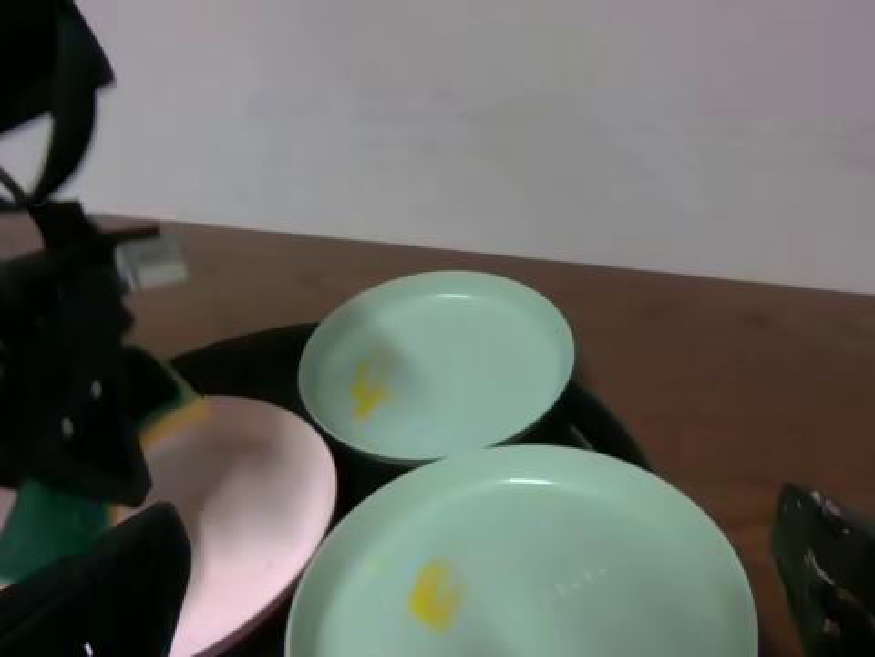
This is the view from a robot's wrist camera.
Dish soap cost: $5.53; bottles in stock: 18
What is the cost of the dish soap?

$5.53

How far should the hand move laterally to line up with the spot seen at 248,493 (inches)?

Left 4.7 inches.

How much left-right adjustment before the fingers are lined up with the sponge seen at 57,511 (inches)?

Left 5.9 inches.

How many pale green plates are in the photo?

There are two pale green plates.

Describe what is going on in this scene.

Pale green plates with yellow smears and a pale pink plate sit close together around something round and black on a brown wooden surface. A black gripper on the left holds a green and yellow sponge over the pink plate. A plain pale wall is behind them.

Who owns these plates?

The photo can't tell me that.

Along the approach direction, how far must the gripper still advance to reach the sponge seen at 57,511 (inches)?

3.8 inches.

